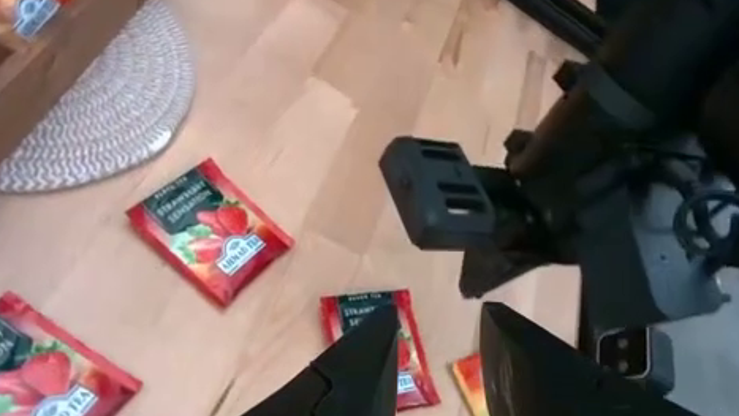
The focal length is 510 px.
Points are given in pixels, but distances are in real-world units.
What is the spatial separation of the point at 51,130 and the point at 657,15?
29.8 centimetres

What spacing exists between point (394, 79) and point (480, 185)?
25.6 cm

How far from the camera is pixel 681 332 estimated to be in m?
1.816

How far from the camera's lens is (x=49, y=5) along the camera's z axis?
11.20 inches

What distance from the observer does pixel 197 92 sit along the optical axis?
1.154ft

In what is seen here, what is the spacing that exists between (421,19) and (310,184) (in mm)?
259

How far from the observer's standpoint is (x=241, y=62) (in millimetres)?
384

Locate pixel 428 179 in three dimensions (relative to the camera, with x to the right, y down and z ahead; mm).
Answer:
(24, -11, 212)

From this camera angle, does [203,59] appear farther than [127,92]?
Yes

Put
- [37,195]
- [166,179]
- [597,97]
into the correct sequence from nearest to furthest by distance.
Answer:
[597,97] → [37,195] → [166,179]

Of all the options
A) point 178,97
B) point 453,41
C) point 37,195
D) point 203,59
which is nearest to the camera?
point 37,195

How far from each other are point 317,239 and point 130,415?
0.482ft

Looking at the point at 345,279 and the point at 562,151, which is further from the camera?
the point at 345,279

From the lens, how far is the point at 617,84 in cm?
20.5

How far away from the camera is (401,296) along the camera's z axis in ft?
1.102

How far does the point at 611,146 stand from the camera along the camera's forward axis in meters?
0.212

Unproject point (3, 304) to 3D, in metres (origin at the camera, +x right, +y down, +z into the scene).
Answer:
(-0.170, 0.045, 0.236)

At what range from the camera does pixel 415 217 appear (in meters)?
0.212

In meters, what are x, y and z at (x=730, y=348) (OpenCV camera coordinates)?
(1.393, 0.543, 1.912)

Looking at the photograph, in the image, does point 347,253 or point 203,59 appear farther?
point 203,59

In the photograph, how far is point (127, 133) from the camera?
305mm

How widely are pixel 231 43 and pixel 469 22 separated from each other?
286 mm

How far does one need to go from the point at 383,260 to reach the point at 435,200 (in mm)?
147
